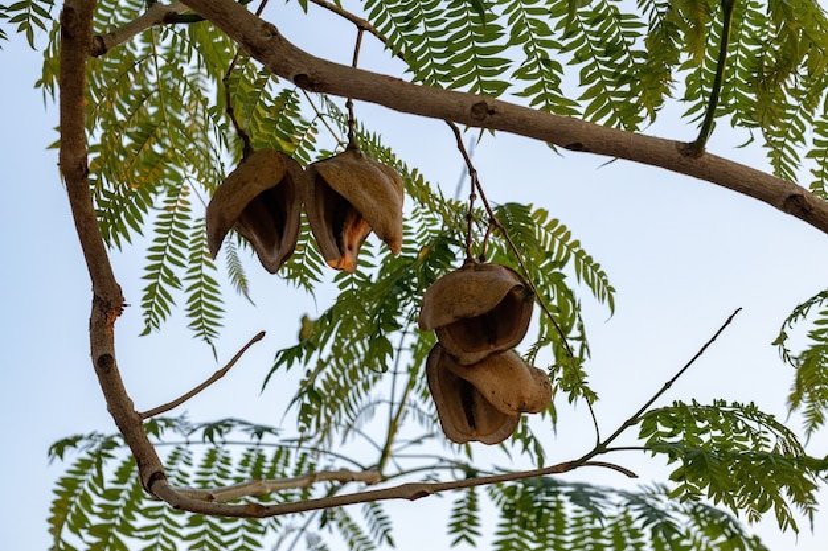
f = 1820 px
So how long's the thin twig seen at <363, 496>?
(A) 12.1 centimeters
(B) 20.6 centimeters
B
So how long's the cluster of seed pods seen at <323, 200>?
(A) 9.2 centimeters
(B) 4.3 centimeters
A
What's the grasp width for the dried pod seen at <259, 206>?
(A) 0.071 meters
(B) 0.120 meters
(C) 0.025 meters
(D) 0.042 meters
D
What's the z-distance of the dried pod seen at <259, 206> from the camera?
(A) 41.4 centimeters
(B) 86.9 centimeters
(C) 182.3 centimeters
B
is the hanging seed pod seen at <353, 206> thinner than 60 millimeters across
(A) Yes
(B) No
A
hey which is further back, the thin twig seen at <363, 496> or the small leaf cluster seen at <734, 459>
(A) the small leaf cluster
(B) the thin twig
A
